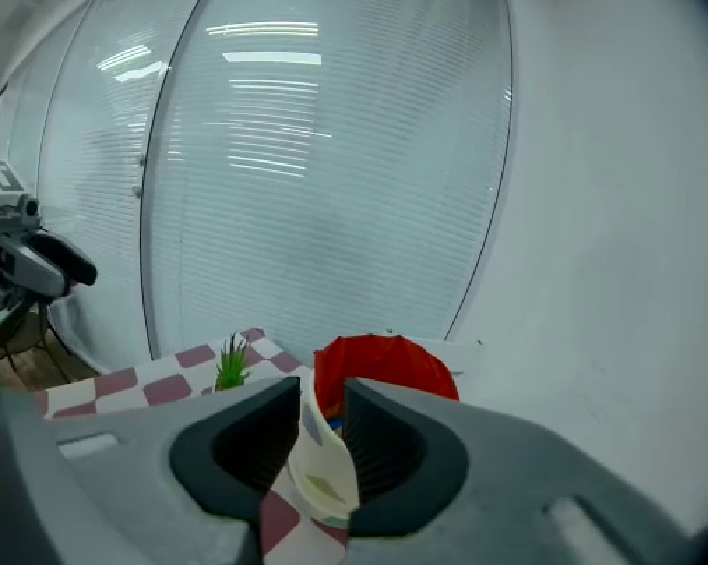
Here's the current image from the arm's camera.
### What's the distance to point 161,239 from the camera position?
20.3 inches

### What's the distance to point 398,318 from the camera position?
24.9 inches

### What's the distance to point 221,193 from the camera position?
19.6 inches

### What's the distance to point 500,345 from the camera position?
24.8 inches

